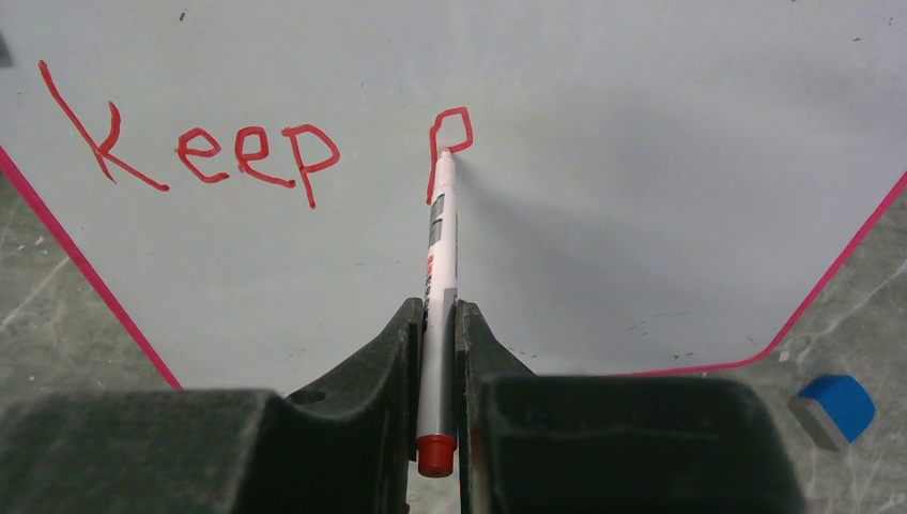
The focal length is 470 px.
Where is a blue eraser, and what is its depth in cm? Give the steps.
Location: (832, 407)
Endpoints: (807, 433), (862, 387)
Size in the image = √((862 − 807)² + (433 − 387)²) = 72 px
True size ≈ 5.6 cm
Depth = focal length × true size / size in the image = 470 × 5.6 / 72 = 36.6 cm
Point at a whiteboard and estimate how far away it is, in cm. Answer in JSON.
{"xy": [681, 165], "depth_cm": 22.0}
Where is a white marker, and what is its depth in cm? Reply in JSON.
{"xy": [435, 427], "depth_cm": 10.6}
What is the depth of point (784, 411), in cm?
37.6
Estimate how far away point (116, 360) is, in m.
0.342
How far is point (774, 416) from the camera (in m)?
0.375
